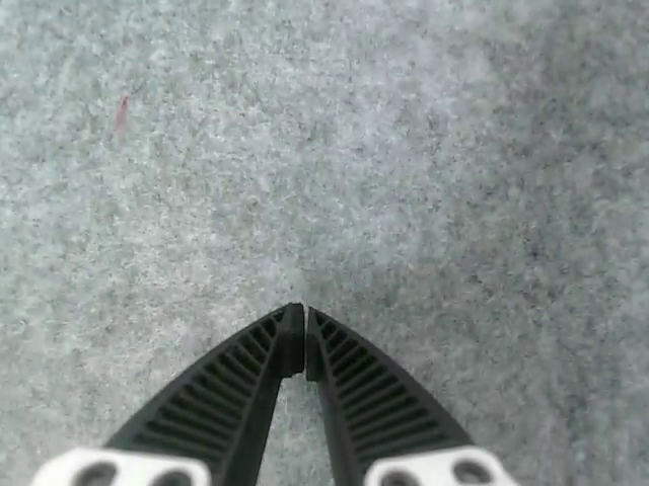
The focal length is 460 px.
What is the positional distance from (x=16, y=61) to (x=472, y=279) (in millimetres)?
164

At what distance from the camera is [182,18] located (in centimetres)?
15.0

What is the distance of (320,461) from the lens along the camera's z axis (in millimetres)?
132

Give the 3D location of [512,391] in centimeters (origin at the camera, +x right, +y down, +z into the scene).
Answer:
(5.2, 4.3, 13.3)

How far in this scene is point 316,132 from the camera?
144 millimetres

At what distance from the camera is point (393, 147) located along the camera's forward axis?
0.14 meters

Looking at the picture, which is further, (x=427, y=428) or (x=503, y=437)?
(x=503, y=437)

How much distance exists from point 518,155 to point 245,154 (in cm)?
8.5

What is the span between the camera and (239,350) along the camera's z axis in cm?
10.8

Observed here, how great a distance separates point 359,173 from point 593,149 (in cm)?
7.2

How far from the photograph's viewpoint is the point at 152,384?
139 mm

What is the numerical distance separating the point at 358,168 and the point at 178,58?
6.9cm

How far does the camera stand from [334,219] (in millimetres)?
140

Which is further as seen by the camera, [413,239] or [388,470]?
[413,239]

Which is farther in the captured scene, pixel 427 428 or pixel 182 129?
pixel 182 129

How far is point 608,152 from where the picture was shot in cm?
14.1

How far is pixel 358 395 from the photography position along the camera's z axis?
9.4cm

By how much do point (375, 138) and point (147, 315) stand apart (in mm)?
89

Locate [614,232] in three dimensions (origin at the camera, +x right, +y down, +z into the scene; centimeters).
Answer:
(8.4, -0.3, 13.8)

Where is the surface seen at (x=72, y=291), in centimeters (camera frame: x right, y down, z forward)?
(-8.2, 1.5, 14.3)

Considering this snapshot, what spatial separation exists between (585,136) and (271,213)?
0.328 feet
